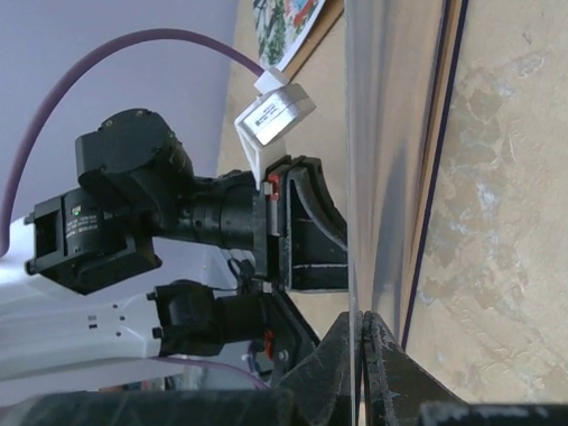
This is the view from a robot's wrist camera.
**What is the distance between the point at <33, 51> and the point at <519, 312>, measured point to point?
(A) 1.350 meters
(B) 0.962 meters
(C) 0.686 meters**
C

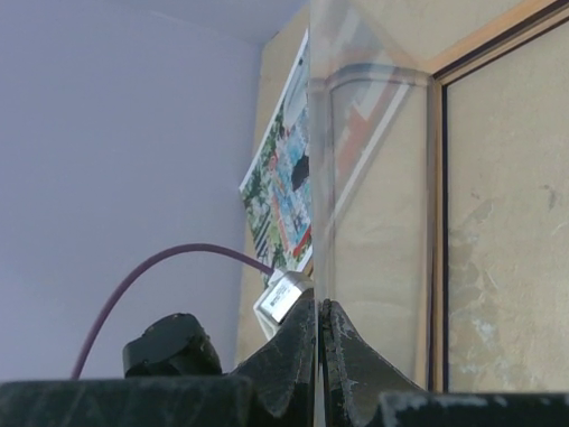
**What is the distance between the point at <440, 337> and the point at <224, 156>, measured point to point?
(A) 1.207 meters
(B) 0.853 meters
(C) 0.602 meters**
C

